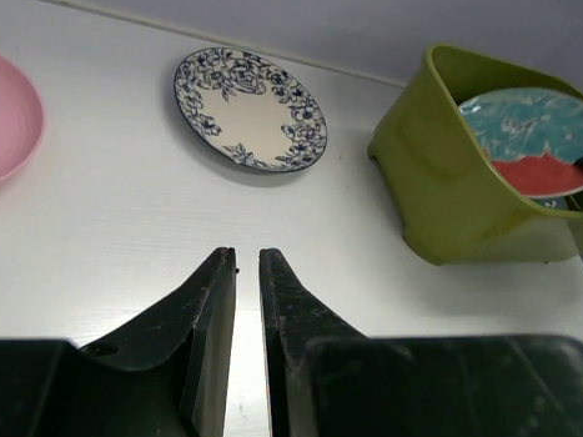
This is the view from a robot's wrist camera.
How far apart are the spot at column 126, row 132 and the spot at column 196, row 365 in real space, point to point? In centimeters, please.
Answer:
Approximately 49.7 centimeters.
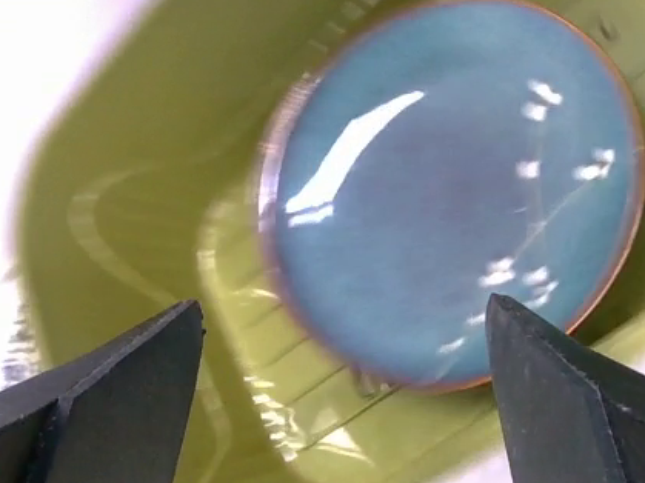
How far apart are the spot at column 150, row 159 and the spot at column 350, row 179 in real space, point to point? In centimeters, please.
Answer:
Approximately 14.6 centimeters.
